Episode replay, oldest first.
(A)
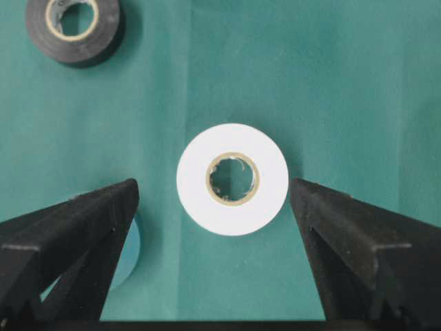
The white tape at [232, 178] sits 32 cm from the camera.
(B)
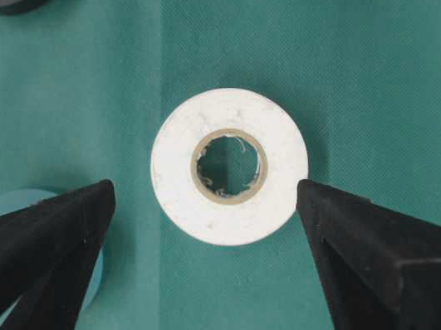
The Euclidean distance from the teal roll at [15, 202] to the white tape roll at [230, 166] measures 11 cm.
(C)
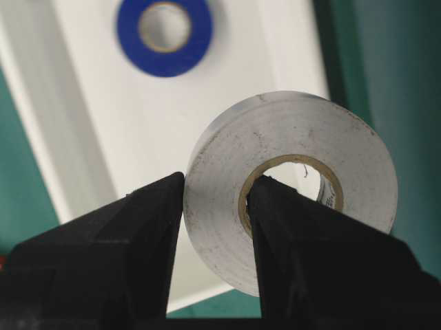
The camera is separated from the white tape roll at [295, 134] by 14 cm.
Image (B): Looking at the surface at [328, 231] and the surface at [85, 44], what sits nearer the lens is the surface at [328, 231].
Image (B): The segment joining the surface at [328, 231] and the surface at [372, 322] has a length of 2 cm.
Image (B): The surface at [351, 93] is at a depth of 27 cm.
